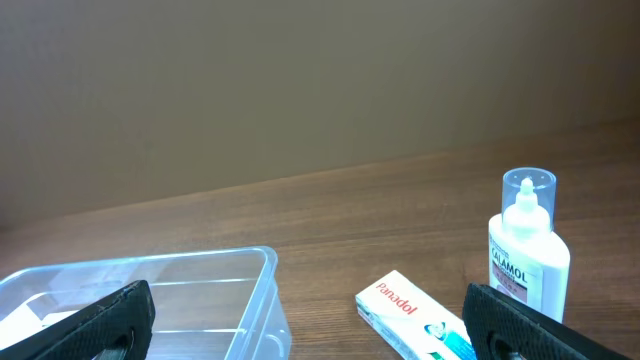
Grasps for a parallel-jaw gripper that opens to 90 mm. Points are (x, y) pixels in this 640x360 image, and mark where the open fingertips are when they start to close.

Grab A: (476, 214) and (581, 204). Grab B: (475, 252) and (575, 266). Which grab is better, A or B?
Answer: A

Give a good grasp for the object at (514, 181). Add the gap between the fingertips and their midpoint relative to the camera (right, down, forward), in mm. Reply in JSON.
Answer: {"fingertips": [[483, 216], [572, 225]], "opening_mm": 51, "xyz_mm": [141, 28, 218]}

